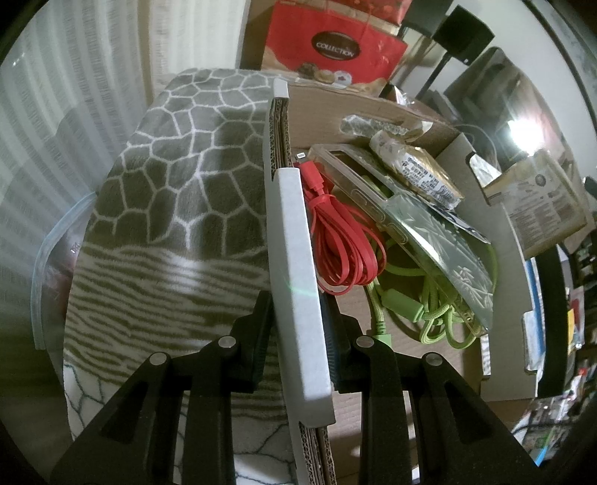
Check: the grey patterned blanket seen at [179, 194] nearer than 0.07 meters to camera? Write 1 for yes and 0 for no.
0
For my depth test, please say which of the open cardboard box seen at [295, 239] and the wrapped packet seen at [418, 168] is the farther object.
The wrapped packet.
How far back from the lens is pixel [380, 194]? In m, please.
0.116 meters.
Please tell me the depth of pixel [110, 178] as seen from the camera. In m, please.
0.127 meters.
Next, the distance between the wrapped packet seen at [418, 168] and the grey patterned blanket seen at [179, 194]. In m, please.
0.157 meters.
